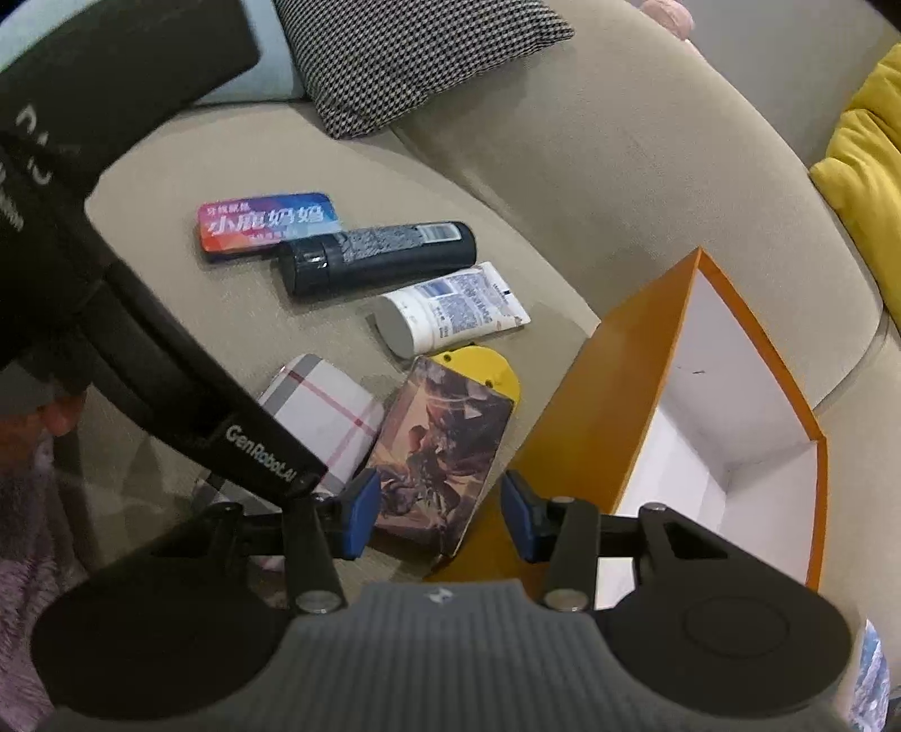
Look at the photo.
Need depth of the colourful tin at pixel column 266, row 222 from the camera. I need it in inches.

Approximately 9.7 in

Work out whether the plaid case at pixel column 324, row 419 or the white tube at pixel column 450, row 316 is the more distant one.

The white tube

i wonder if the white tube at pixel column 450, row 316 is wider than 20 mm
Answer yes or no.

Yes

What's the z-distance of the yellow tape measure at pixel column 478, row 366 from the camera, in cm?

Approximately 26.0 cm

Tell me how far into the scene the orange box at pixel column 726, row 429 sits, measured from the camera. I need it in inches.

Approximately 12.9 in

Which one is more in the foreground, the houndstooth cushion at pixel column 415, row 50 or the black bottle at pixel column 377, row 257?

The black bottle

